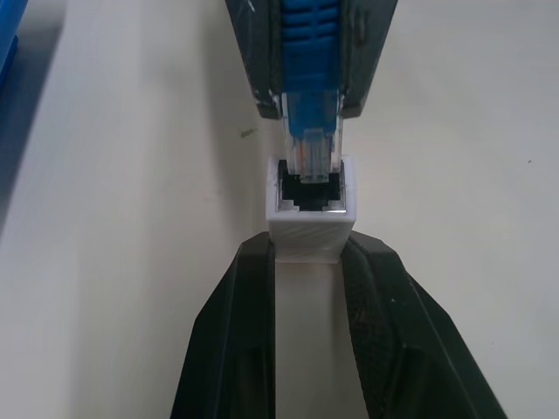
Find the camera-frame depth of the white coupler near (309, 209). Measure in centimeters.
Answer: 7.9 centimeters.
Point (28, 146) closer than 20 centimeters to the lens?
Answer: Yes.
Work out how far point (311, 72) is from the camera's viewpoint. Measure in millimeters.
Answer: 63 millimeters.
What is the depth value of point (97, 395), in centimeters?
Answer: 9.1 centimeters.
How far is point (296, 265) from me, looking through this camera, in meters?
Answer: 0.101 meters.
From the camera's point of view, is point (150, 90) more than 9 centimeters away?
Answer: Yes.
